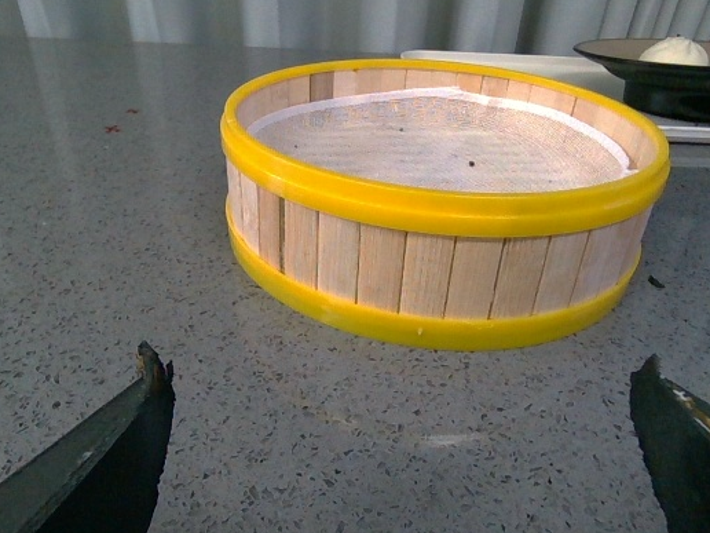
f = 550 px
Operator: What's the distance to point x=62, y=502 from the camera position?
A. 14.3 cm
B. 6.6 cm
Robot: B. 6.6 cm
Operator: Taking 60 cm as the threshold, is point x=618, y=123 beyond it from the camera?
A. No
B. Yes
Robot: A. No
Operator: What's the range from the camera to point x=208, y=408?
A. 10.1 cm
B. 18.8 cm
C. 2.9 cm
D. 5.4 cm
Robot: B. 18.8 cm
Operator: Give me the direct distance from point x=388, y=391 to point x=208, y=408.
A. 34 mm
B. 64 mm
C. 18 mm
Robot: B. 64 mm
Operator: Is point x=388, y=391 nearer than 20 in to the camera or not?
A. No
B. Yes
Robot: B. Yes
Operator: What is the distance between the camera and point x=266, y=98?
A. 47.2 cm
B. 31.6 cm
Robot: B. 31.6 cm
